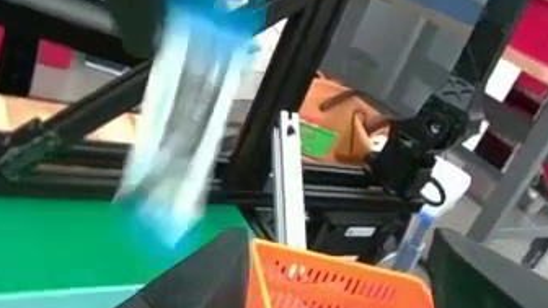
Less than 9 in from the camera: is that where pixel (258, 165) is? No.
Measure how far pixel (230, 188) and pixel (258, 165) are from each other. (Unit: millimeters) Roughly 35 mm.
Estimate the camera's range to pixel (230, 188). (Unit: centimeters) The depth is 52.0 cm.
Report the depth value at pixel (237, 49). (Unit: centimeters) Looks like 14.9 cm.
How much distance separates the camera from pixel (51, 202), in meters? 0.414 m.
